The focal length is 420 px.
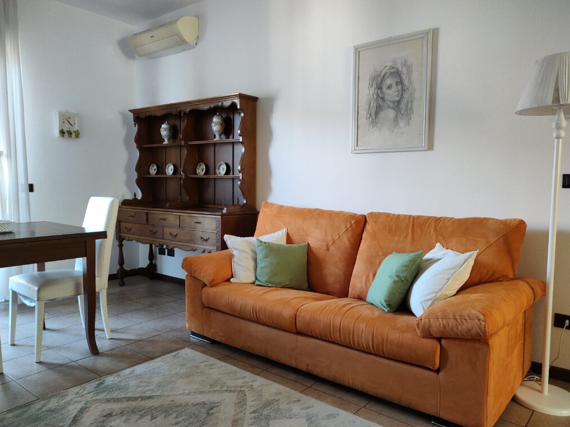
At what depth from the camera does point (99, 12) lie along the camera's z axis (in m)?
4.53

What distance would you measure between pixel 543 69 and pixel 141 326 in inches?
123

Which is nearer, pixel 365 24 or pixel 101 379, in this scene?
pixel 101 379

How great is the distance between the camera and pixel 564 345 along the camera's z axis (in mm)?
2454

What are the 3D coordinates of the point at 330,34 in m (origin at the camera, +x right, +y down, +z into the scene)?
(0.36, -1.41, 3.29)

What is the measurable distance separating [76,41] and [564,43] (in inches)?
173

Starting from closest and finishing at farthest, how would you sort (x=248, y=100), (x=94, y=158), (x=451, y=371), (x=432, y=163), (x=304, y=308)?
(x=451, y=371) → (x=304, y=308) → (x=432, y=163) → (x=248, y=100) → (x=94, y=158)

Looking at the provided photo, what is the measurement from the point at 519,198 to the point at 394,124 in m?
0.96

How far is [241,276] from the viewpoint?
9.59ft

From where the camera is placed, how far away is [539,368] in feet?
8.17

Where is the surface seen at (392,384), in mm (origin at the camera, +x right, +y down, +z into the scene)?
(524, 836, 2042)

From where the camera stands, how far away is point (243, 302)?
261cm

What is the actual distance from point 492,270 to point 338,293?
96 centimetres

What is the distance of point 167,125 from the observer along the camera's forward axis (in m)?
4.41

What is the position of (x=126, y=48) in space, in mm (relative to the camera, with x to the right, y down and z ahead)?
(-1847, -1919, 4863)

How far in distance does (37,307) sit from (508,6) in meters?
3.43

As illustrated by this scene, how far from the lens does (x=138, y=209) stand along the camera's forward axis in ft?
14.3

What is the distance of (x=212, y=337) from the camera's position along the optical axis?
2884mm

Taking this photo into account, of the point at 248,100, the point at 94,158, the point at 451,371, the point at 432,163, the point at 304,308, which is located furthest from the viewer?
the point at 94,158

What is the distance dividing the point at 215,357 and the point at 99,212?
1.36 meters

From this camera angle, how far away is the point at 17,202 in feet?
12.7

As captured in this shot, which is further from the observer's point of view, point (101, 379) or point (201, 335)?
point (201, 335)
